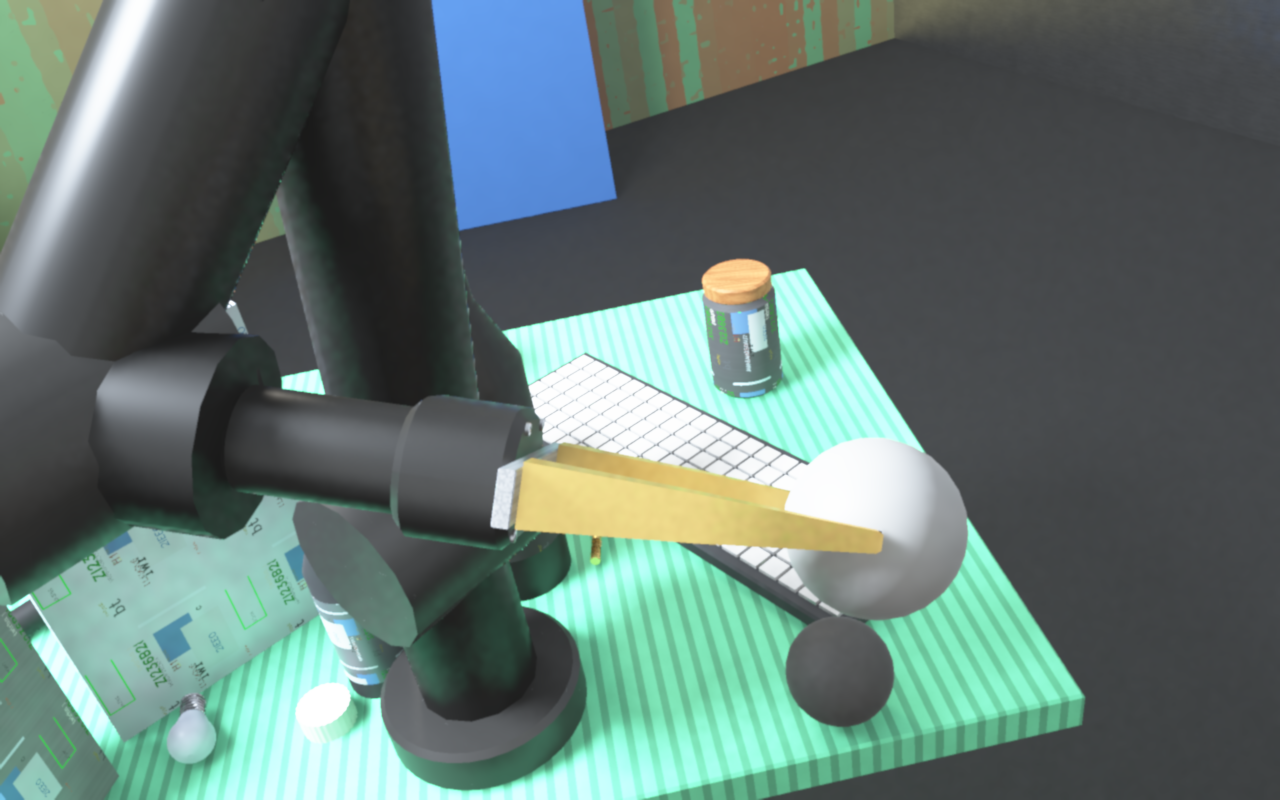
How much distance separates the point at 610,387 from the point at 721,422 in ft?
0.407

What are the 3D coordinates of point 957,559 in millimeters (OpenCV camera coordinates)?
(111, 56, 377)

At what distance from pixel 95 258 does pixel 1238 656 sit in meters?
1.586

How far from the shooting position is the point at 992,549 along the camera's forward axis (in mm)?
1752

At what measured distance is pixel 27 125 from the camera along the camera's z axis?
9.491 feet

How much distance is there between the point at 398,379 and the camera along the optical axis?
0.516 metres

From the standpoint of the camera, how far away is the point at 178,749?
710 millimetres

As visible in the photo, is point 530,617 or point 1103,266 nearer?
point 530,617

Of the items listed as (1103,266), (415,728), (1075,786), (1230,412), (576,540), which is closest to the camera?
(415,728)

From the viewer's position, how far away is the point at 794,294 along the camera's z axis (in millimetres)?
1137

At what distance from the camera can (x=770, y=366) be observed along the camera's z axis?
97.1cm

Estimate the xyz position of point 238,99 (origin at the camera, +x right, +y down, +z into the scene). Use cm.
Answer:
(-14.0, -10.5, 37.5)

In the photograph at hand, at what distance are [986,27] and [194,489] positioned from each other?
3708 mm

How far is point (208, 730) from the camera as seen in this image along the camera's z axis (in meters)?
0.722

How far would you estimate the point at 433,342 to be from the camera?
0.513 m

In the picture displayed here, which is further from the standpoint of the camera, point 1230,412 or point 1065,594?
point 1230,412

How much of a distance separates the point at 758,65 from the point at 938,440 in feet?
7.312

